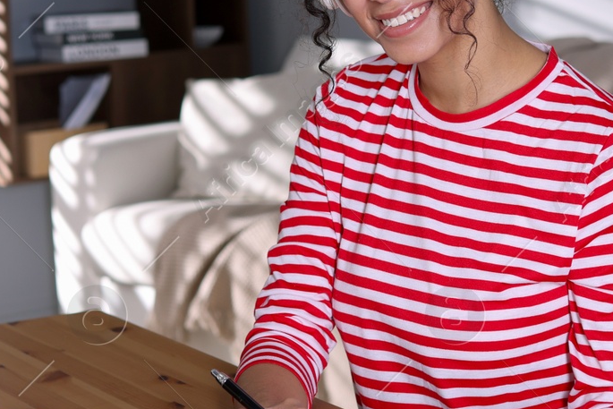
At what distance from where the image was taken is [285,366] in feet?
4.66

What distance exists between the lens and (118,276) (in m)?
3.76

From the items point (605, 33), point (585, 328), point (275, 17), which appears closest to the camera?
point (585, 328)

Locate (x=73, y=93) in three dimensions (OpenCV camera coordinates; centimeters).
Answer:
(-73, -35, 434)

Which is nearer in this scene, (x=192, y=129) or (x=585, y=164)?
(x=585, y=164)

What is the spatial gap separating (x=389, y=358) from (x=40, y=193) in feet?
10.6

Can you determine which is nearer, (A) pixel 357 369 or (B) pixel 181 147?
(A) pixel 357 369

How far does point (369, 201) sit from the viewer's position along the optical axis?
1476 mm

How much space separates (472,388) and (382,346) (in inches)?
4.5

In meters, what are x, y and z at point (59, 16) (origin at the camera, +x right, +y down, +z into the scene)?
(-0.77, -0.58, 4.32)

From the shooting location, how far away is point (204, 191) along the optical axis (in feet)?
12.7

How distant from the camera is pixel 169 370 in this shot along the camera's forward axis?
1.47 metres

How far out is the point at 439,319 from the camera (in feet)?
4.53

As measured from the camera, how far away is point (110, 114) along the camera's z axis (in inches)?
174

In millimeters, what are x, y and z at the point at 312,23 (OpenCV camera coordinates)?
(20, -572, 4416)

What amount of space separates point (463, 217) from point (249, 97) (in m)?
2.52

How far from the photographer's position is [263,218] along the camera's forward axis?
335 cm

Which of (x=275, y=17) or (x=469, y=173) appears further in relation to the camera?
(x=275, y=17)

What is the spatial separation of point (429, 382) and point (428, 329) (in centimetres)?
5

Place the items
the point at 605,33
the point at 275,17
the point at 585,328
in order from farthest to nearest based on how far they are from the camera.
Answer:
the point at 275,17, the point at 605,33, the point at 585,328

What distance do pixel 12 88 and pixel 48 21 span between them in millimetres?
257

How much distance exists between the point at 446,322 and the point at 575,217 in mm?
171

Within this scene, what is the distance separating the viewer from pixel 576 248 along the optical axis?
130 cm
